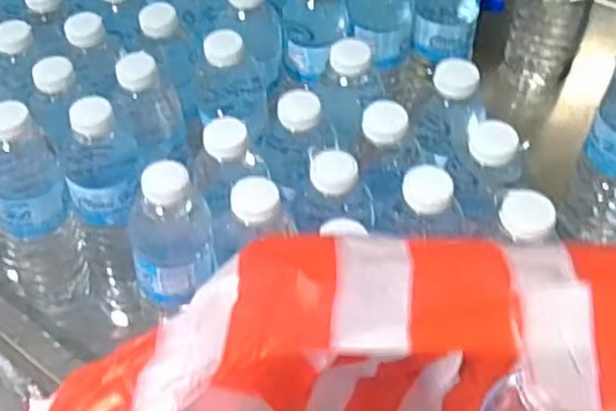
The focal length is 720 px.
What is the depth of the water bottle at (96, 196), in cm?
60.4
